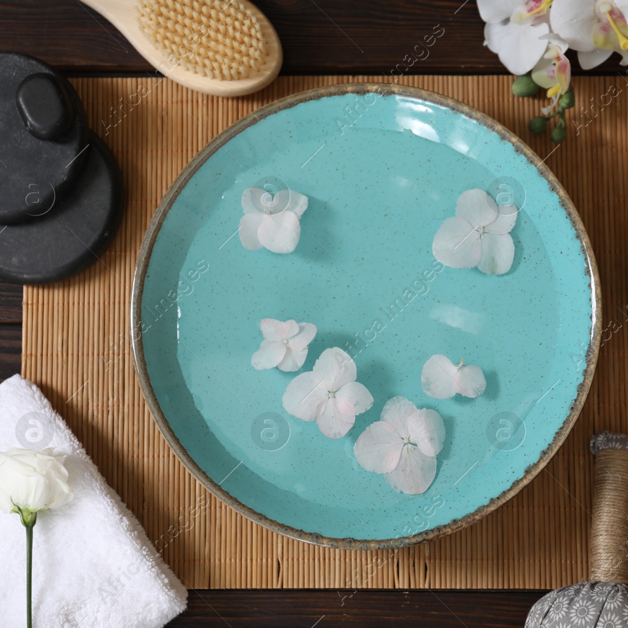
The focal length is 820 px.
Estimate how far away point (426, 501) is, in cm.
45.2
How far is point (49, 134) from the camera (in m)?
0.45
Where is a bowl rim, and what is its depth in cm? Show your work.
Location: (202, 161)
Opposite edges: (153, 218), (575, 417)
Size in the image = √((575 - 153)² + (417 - 218)²) = 467 px
True size ≈ 25.4 cm
Distance = focal length × true size / size in the image = 820 × 25.4 / 467 = 44.6 cm
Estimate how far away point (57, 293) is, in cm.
49.7
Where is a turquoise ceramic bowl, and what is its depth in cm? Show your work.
Location: (358, 287)
Opposite edges: (135, 348), (595, 276)
Size in the image = √((595 - 135)² + (348 - 276)²) = 466 px
True size ≈ 26.1 cm
Distance = focal length × true size / size in the image = 820 × 26.1 / 466 = 45.9 cm
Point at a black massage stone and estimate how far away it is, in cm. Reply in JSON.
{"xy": [52, 227], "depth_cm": 48.0}
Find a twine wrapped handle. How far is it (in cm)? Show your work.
Location: (612, 505)
Opposite edges: (609, 580), (617, 435)
Size in the image = √((617 - 609)² + (580 - 435)²) = 145 px
True size ≈ 8.4 cm
Distance = focal length × true size / size in the image = 820 × 8.4 / 145 = 47.5 cm
